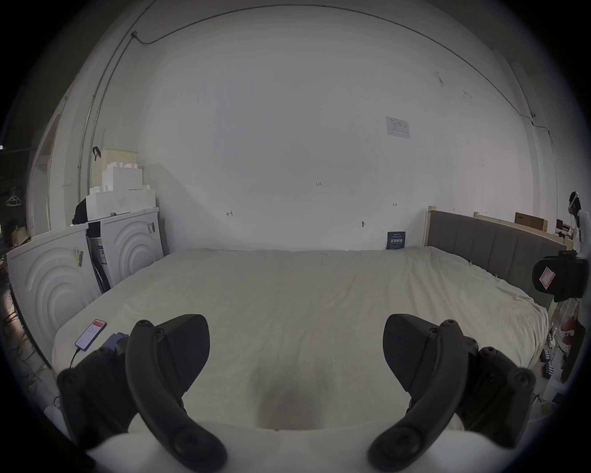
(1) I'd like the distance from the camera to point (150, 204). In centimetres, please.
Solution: 102cm.
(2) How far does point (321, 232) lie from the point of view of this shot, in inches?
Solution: 49in.
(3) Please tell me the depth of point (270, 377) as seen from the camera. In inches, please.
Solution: 12in.
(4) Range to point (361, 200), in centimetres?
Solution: 120cm.
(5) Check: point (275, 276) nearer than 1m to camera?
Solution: Yep.
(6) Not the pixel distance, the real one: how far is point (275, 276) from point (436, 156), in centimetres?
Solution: 163cm.
